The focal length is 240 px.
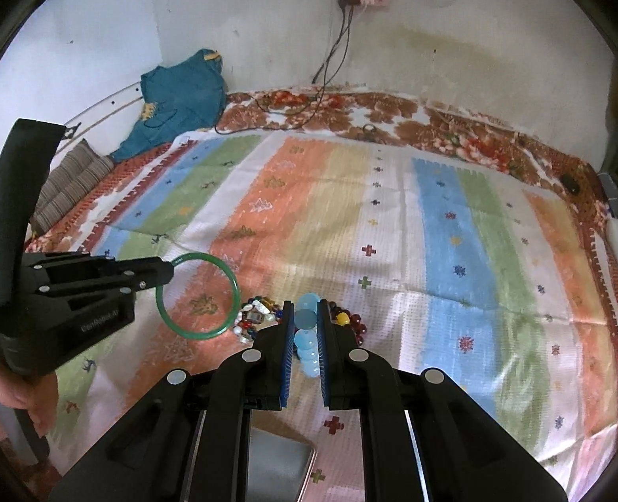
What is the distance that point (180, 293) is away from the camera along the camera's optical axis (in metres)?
0.296

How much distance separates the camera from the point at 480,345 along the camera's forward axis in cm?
22.6

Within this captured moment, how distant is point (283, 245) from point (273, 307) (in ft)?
0.324

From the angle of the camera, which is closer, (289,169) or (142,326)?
(142,326)

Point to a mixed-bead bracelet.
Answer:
(258, 315)

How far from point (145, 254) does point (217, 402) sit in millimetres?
379

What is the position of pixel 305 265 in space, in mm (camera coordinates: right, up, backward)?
(-5, -19, -319)

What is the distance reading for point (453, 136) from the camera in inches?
22.71

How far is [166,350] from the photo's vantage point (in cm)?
23.6

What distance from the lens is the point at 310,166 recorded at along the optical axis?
0.488 metres

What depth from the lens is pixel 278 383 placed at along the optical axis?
6.8 cm

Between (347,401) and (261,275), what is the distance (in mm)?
262

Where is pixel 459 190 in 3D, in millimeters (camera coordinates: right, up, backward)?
(318, 128, -435)

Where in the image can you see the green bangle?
(199, 297)

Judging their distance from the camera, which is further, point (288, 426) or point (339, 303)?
point (339, 303)

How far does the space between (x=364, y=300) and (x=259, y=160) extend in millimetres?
387

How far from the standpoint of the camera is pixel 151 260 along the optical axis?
0.159m

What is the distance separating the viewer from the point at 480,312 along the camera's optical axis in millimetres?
256

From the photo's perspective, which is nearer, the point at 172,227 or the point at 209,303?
the point at 209,303

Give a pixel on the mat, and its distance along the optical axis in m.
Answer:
(349,229), 0.360 m
